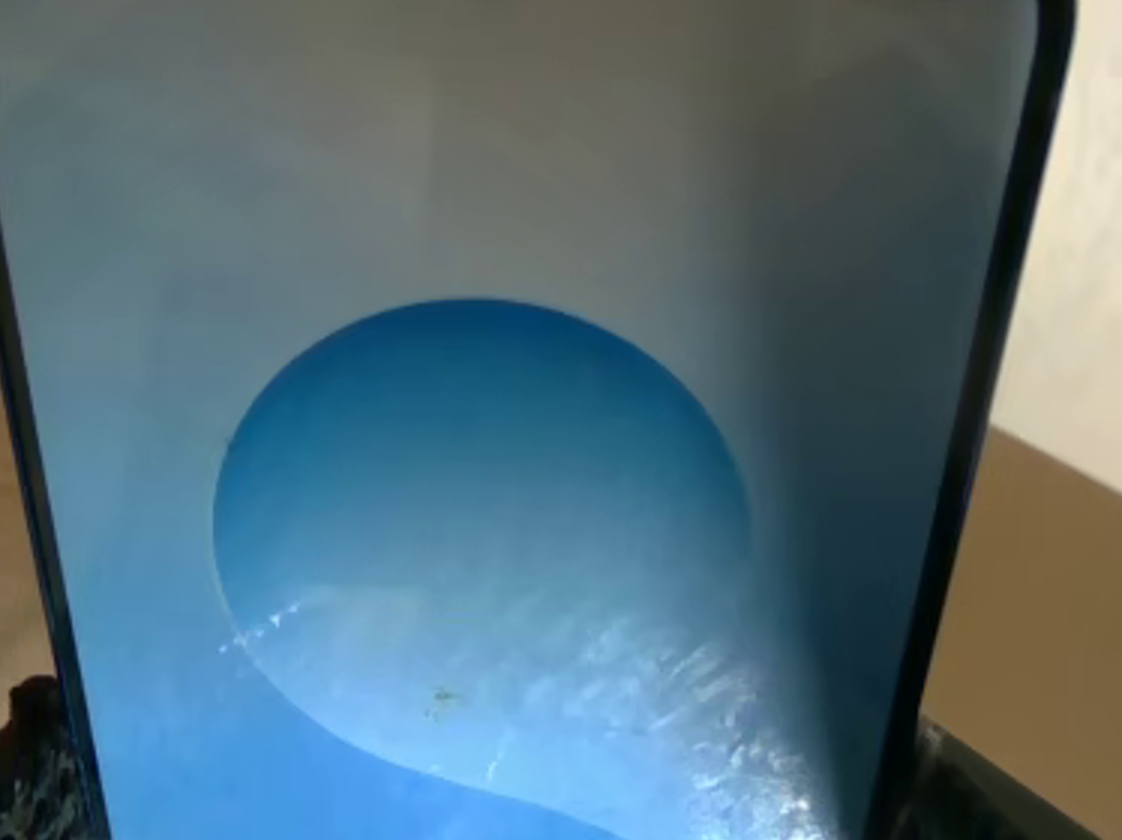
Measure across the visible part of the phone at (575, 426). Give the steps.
True span ≈ 7.7 cm
Endpoints: (13, 426), (982, 426)
Apparent span = 982 - 13 = 969 px
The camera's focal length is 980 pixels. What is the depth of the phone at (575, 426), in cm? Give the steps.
Depth = focal length · true span / apparent span = 980 · 7.7 / 969 = 7.8 cm
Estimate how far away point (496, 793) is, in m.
0.09
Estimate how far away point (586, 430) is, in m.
0.08
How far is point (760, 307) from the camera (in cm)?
7.3
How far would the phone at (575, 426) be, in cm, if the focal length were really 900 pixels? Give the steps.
Depth = focal length · true span / apparent span = 900 · 7.7 / 969 = 7.2 cm
